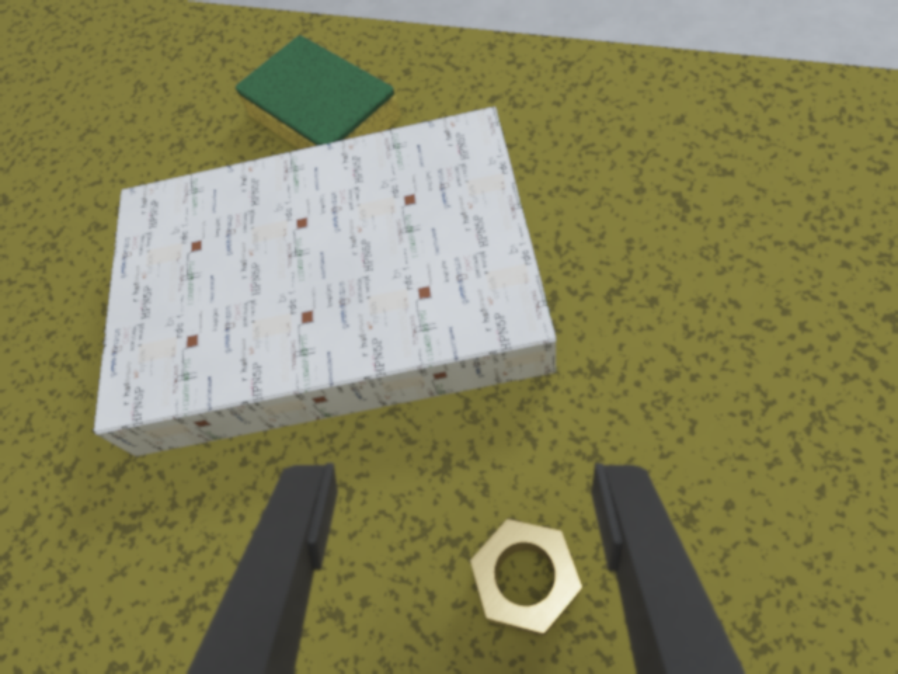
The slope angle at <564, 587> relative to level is 0°.
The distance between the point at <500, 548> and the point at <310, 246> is 17 cm.
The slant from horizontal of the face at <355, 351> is 0°.
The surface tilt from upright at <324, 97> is 90°.
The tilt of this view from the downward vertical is 29°.
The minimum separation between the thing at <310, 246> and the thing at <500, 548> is 7 cm.
